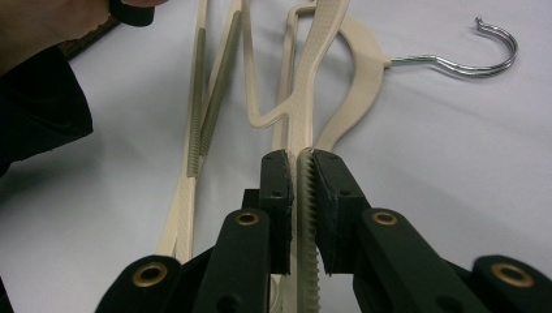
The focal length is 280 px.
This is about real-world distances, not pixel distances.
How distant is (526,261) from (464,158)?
5.5 cm

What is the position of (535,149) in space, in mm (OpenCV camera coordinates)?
(138, -4, 149)

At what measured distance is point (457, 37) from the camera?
0.655 ft

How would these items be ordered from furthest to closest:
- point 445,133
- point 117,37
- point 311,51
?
1. point 117,37
2. point 445,133
3. point 311,51

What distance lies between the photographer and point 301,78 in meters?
0.109

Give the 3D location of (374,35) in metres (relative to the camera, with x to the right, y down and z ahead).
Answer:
(0.076, -0.093, 0.217)

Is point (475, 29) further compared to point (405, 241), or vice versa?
point (475, 29)

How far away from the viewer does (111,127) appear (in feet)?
0.741

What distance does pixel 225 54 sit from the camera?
237 millimetres

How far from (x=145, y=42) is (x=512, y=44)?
11.88 inches

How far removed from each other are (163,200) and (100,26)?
22.4cm

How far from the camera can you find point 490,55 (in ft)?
0.610

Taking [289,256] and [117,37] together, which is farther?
[117,37]

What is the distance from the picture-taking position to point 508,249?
0.423 feet

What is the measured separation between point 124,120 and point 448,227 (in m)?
0.234

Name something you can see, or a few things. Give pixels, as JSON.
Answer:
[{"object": "ribbed cream hanger bar", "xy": [306, 196]}]

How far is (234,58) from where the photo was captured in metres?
0.237

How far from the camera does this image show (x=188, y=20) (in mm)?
282
